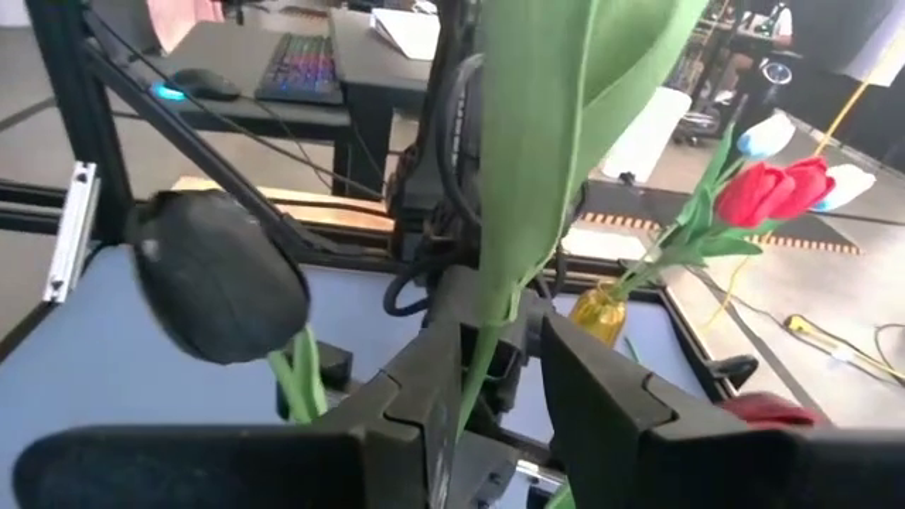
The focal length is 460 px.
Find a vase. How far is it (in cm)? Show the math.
Pixel: (598, 313)
Edges: (580, 295), (622, 326)
Size in pixels = sqrt((622 - 580)^2 + (326 - 295)^2) = 52 px
True size: about 5.5 cm
Distance from the camera = focal length * true size / size in pixels = 460 * 5.5 / 52 = 48.7 cm
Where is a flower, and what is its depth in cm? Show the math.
Pixel: (765, 139)
Edges: (742, 153), (792, 123)
Size in pixels = sqrt((792 - 742)^2 + (153 - 123)^2) = 58 px
True size: about 5.7 cm
Distance from the camera = focal length * true size / size in pixels = 460 * 5.7 / 58 = 45.2 cm
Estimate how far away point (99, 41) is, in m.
0.432
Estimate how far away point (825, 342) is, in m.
2.177
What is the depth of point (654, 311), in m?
0.645
